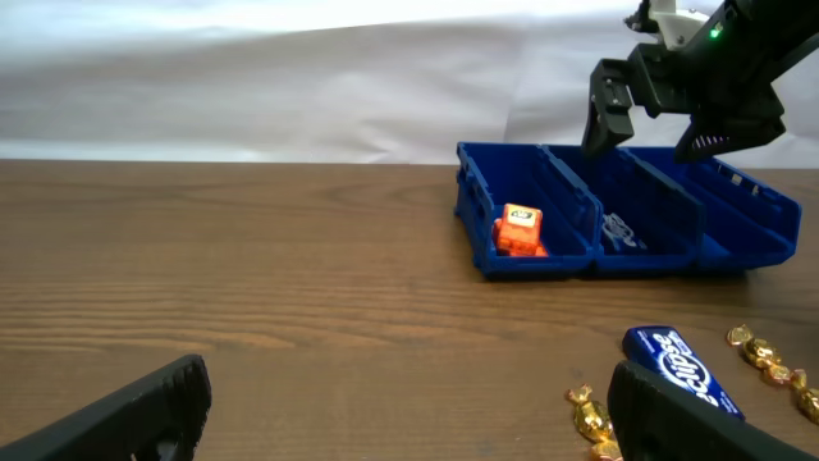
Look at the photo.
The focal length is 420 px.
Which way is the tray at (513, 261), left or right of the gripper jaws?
right
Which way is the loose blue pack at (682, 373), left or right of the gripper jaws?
right
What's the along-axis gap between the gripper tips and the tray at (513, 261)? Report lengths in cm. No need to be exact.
25 centimeters
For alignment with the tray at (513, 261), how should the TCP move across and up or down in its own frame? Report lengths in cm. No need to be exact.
right 8 centimeters; down 12 centimeters
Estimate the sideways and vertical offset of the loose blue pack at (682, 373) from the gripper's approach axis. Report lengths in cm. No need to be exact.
right 18 centimeters; down 14 centimeters
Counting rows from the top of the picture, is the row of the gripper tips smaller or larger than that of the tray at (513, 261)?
larger
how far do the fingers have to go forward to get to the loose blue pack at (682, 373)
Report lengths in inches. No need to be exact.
6 inches
